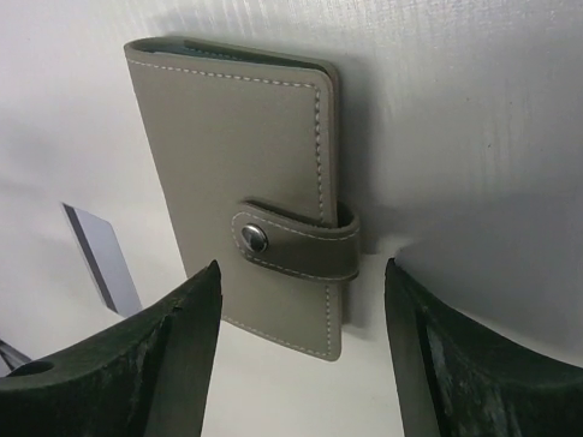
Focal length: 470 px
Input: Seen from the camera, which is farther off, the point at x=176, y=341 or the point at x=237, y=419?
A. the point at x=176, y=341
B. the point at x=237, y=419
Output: B
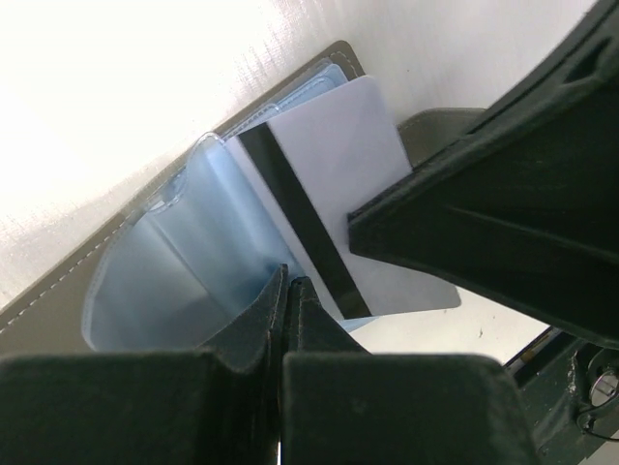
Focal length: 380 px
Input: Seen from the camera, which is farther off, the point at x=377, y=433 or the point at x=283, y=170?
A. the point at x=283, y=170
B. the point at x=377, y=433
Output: A
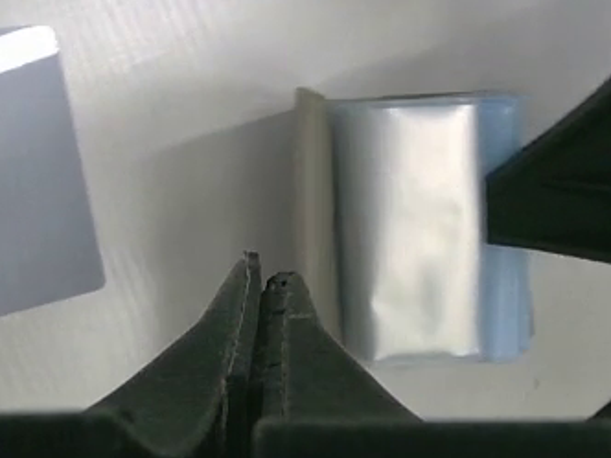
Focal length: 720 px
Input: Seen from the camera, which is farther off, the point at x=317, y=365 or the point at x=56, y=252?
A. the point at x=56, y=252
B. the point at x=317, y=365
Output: A
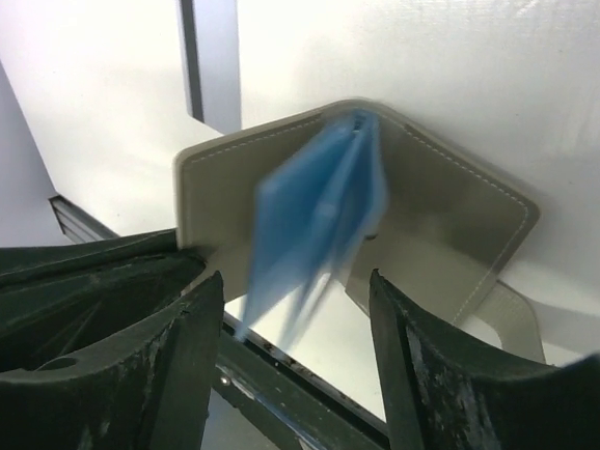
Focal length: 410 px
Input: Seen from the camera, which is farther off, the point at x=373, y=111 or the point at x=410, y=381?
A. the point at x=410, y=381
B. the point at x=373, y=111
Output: B
